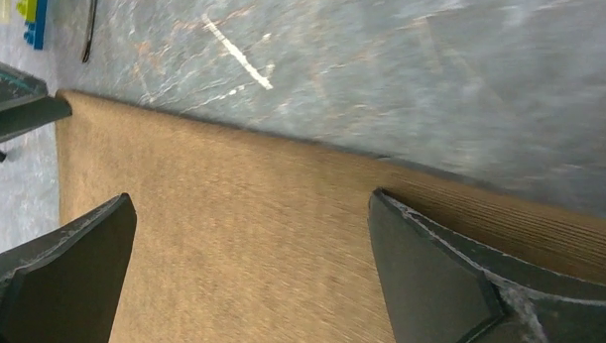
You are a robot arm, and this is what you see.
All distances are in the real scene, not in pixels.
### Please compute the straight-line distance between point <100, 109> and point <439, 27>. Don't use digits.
Twenty-eight centimetres

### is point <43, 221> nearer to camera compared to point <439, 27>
No

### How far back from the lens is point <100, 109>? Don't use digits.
Thirty-three centimetres

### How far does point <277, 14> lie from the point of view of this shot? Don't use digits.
Nineteen centimetres

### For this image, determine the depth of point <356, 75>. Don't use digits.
Sixteen centimetres

